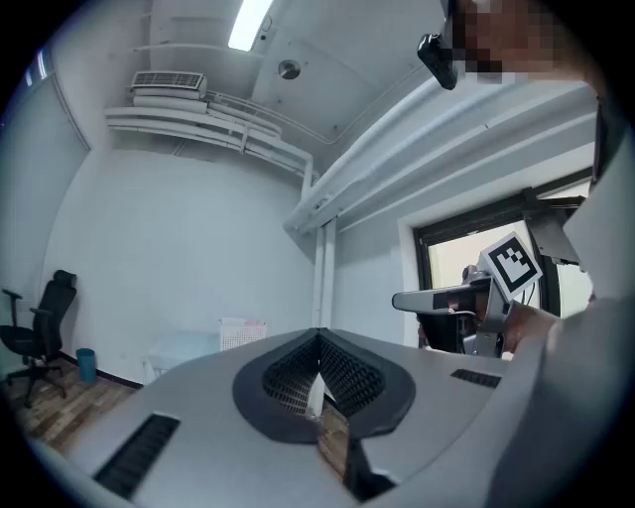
### Tell me the distance between the camera and the basket seen at (x=242, y=333).
A) 1.40 m
B) 0.93 m
B

### Which sits in front relative to the camera, the spot at pixel (x=225, y=193) or the spot at pixel (x=329, y=324)?
A) the spot at pixel (x=225, y=193)
B) the spot at pixel (x=329, y=324)
B

### Say which is nearer to the lens: the spot at pixel (x=315, y=202) or the spot at pixel (x=238, y=244).
A) the spot at pixel (x=315, y=202)
B) the spot at pixel (x=238, y=244)
A

### I'd like to know the distance between the basket seen at (x=242, y=333) and the spot at pixel (x=315, y=202).
A) 1.18 m
B) 2.20 m
A

### What's the camera's distance to the spot at pixel (x=271, y=235)?
A) 0.72 m
B) 1.70 m
C) 1.11 m
B

